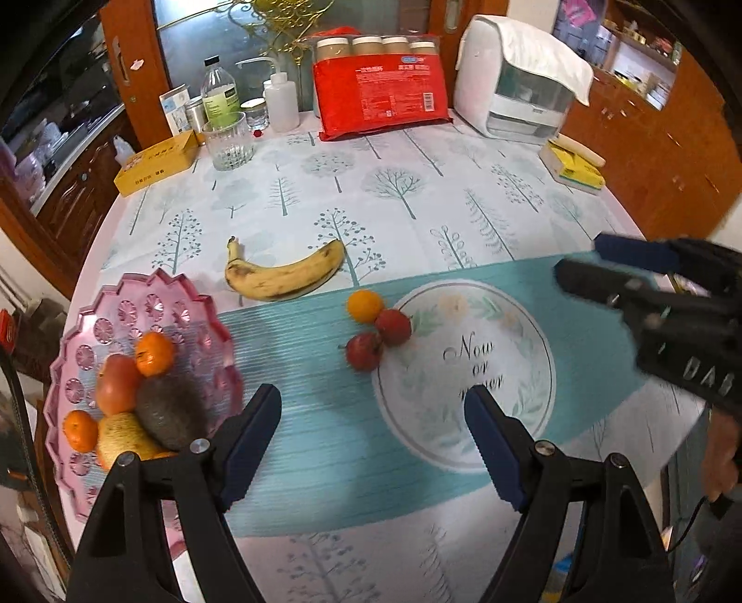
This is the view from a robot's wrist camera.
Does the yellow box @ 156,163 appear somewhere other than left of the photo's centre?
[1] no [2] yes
[1] no
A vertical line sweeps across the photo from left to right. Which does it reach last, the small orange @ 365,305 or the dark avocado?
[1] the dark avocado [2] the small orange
[2] the small orange
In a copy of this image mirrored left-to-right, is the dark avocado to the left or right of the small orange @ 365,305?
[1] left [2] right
[2] right
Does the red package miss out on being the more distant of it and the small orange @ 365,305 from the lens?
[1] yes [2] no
[2] no
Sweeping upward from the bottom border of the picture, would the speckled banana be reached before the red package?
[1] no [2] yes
[2] yes
